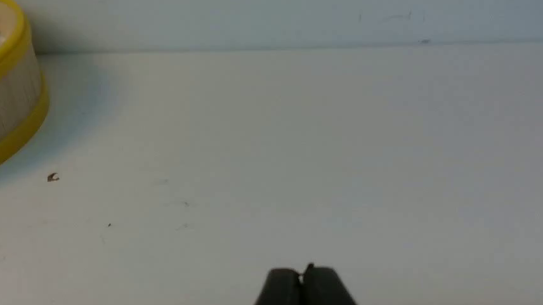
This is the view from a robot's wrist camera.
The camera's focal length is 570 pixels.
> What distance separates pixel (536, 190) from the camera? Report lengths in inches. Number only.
15.3
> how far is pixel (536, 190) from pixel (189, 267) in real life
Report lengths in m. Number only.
0.238
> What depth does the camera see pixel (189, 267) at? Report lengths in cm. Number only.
33.7
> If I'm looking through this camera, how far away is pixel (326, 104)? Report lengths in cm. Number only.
48.9
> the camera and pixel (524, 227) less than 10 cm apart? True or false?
False.
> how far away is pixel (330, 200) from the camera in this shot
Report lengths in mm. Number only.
385
